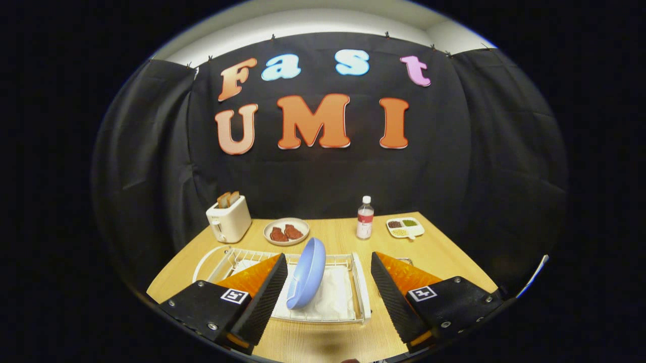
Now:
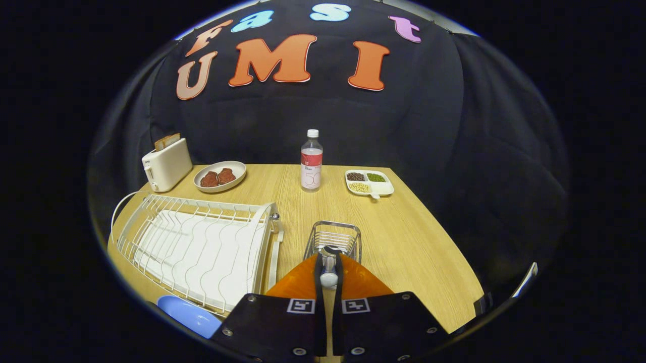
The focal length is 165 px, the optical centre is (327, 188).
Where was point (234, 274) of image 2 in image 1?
[331, 302]
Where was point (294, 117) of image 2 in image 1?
[339, 178]
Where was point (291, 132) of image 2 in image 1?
[338, 191]
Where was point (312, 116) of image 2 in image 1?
[353, 177]
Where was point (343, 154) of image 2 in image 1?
[381, 206]
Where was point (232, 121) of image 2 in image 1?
[284, 180]
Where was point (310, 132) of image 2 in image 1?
[364, 199]
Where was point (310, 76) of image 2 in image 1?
[350, 141]
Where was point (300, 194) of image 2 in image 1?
[357, 242]
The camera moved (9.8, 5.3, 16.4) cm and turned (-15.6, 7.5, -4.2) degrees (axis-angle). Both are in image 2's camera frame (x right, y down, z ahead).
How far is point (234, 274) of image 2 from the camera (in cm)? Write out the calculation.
Same point in image 1: (331, 302)
Lens distortion: too large to triangulate
Depth by eye: about 20.3 cm
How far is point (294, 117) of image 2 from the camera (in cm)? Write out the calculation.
Same point in image 1: (339, 178)
Lens distortion: too large to triangulate
Depth by eye: about 59.0 cm
